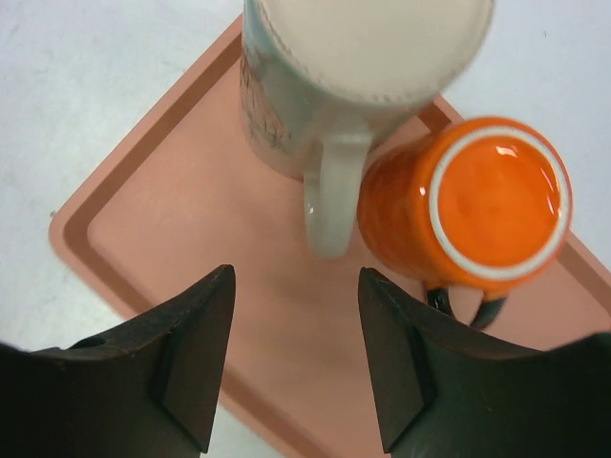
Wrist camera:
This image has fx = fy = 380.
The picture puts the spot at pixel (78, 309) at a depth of 23.6 centimeters.
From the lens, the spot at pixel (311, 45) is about 10.3 centimeters away.
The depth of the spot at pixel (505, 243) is 17.3 centimeters.
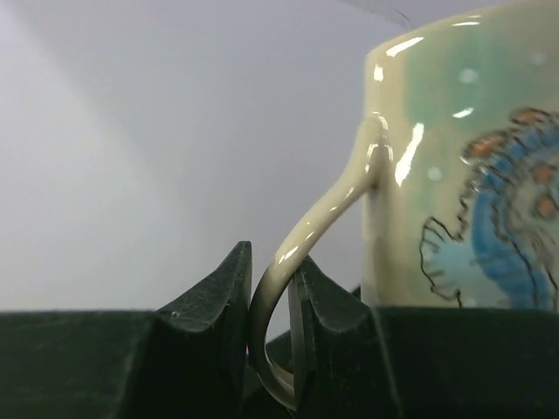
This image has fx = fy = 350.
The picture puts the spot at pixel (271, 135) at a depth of 70.5 centimeters.
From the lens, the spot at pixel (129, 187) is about 58.5 centimeters away.
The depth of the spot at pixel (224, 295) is 8.8 centimeters.
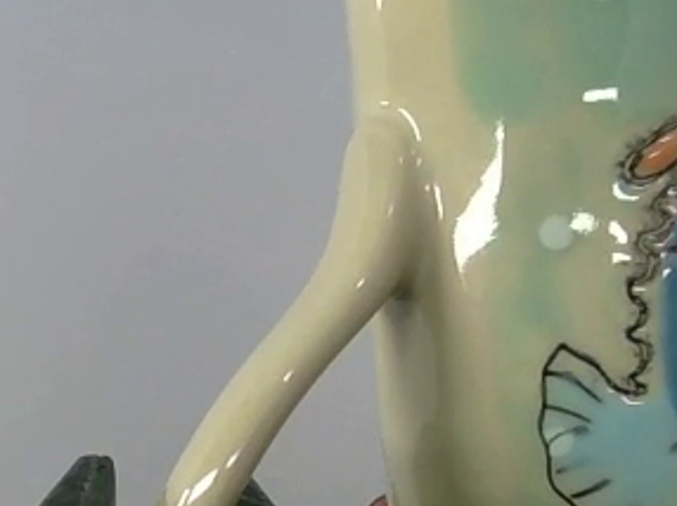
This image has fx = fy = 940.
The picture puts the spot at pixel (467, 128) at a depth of 13.8 centimeters.
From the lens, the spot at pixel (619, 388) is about 13.3 centimeters away.
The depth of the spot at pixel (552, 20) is 13.3 centimeters.
